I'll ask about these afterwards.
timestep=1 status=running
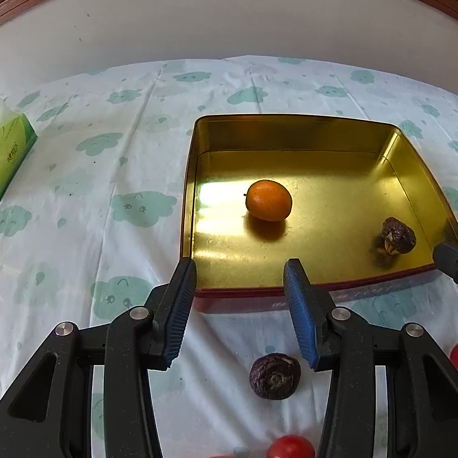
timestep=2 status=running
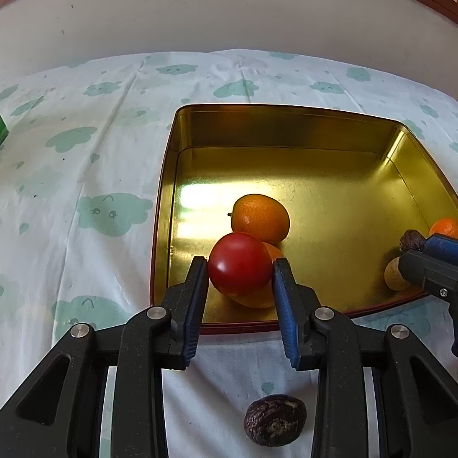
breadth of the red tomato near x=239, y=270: 1.1 inches
